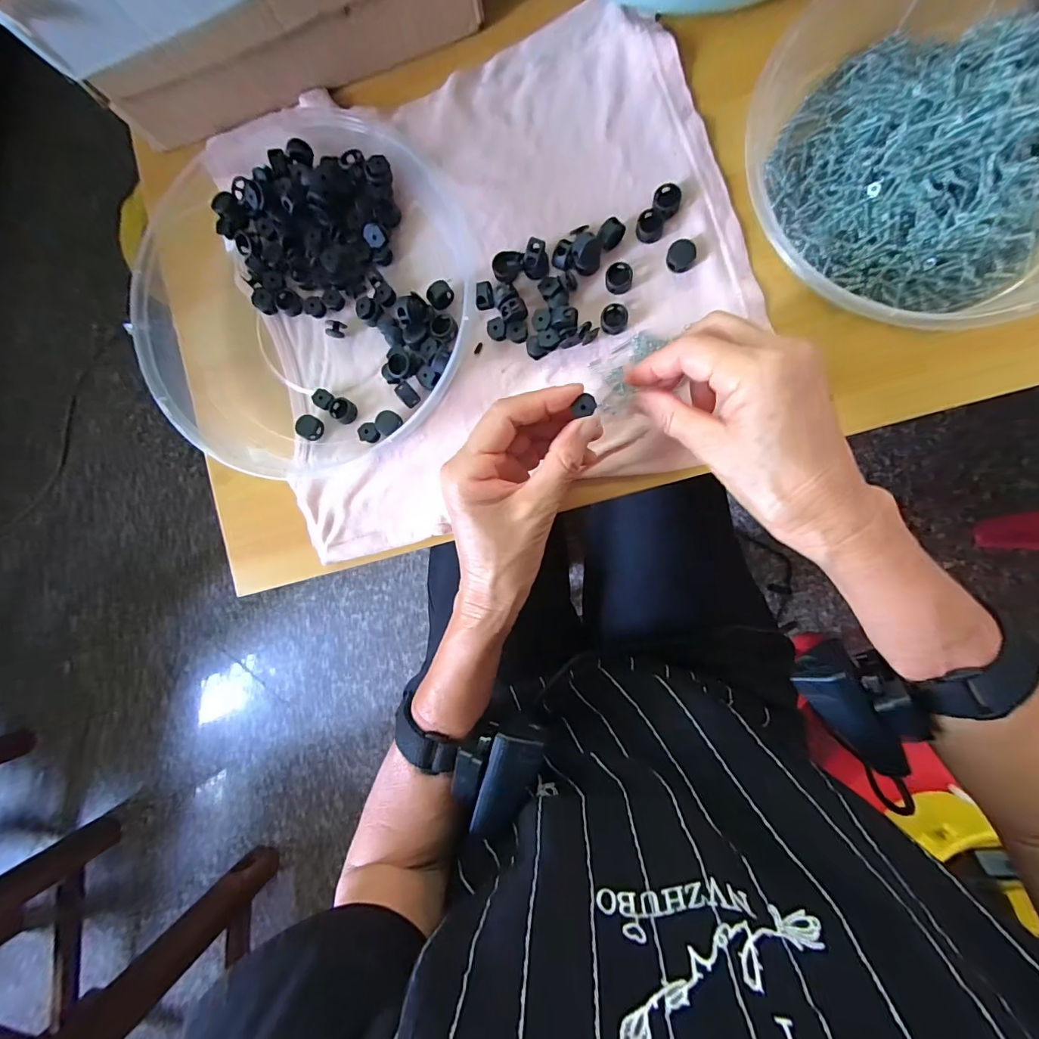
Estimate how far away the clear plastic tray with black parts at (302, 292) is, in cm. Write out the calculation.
Edges: (299, 105), (299, 478)
Real size ≈ 25.9 cm
Apparent size = 478 - 105 = 373 px
Focal length ≈ 460 px
Depth = focal length * real size / apparent size = 460 * 25.9 / 373 = 31.9 cm
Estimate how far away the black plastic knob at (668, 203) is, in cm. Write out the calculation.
Edges: (667, 182), (667, 220)
Real size ≈ 2.4 cm
Apparent size = 220 - 182 = 38 px
Depth = focal length * real size / apparent size = 460 * 2.4 / 38 = 29.1 cm
